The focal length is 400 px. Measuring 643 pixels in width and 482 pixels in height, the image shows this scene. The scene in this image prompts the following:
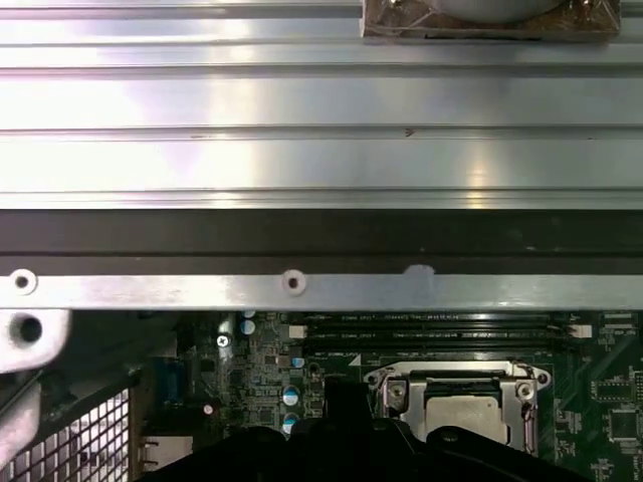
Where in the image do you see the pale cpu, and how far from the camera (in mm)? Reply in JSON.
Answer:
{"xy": [462, 412], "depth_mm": 209}

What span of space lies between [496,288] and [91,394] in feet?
0.47

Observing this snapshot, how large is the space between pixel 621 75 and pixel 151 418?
348 millimetres

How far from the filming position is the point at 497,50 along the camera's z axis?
25.5 centimetres

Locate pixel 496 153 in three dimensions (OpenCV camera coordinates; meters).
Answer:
(0.114, -0.059, 0.255)

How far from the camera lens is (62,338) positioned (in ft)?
0.25

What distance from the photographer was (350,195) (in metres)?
0.25

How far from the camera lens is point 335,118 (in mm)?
255

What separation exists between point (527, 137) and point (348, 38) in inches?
5.21

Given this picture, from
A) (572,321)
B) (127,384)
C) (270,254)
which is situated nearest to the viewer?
(270,254)

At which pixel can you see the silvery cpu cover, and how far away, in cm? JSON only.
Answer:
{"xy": [399, 395], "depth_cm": 21.2}

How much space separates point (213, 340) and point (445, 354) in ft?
0.42

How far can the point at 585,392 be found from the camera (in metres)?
0.22

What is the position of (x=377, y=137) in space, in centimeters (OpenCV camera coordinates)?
(3.7, -7.0, 25.6)

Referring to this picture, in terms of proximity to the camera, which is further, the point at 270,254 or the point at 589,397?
the point at 589,397

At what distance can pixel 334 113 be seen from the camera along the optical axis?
25.5 cm

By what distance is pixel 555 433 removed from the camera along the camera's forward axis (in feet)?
0.71

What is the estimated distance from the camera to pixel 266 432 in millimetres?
107

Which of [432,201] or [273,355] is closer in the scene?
[273,355]
